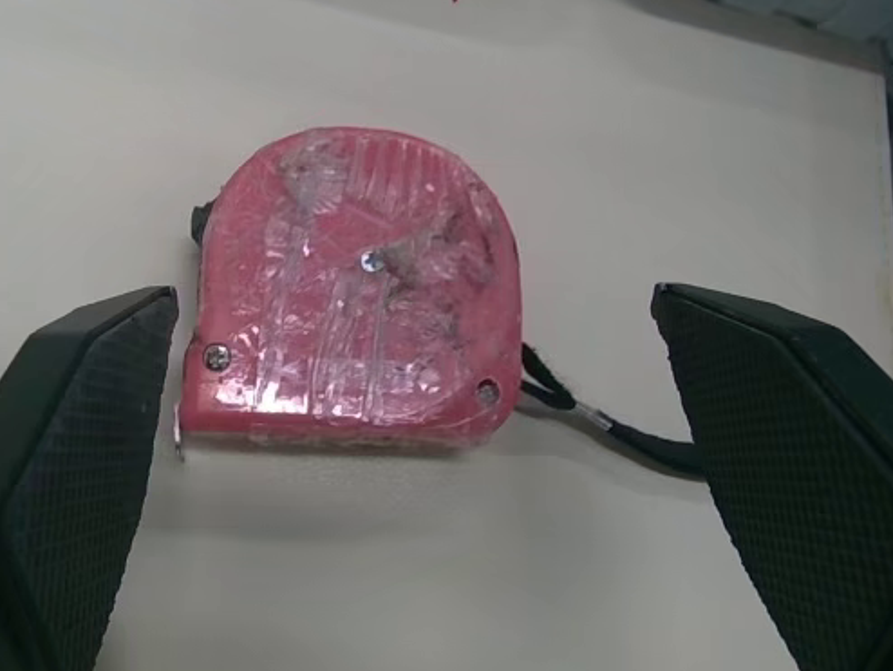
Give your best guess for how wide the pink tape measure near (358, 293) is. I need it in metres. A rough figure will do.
Approx. 0.05 metres.
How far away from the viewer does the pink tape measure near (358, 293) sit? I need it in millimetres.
Approx. 116 millimetres.
